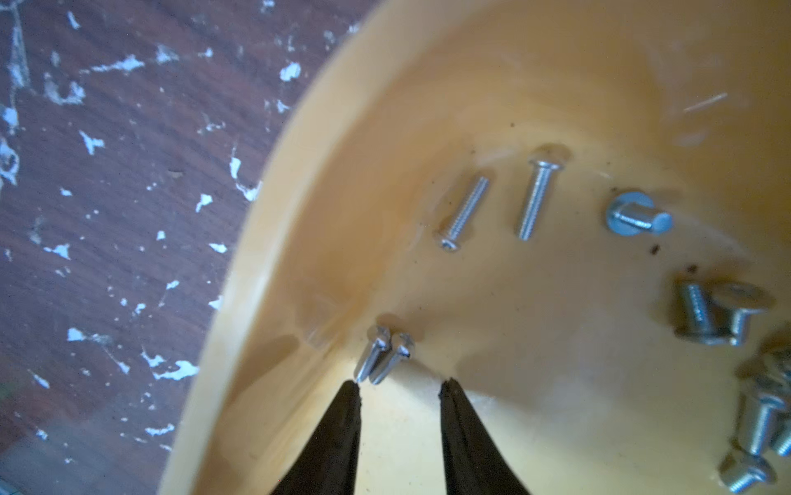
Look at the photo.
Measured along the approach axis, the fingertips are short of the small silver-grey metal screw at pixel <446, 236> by 19 mm.
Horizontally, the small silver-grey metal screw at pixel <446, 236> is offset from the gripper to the right.
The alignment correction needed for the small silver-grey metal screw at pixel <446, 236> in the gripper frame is 16 mm right and 50 mm up.
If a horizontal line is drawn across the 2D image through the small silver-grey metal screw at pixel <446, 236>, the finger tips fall below it.
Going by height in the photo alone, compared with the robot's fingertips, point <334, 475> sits lower.
